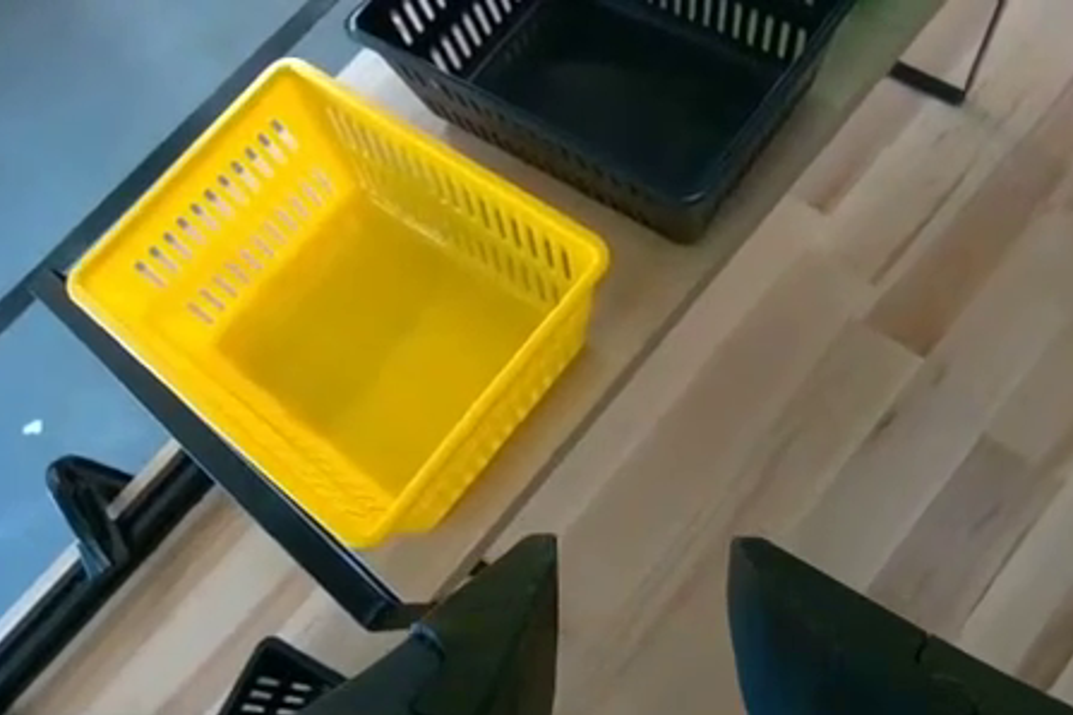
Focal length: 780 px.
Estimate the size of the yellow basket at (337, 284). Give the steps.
True size ≈ 11.9 cm
Edges: (224, 433), (458, 153)
Apparent size = √((458 − 224)² + (433 − 153)²) = 365 px
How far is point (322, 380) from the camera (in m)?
0.302
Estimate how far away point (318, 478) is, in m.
0.248
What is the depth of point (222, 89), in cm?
180.5
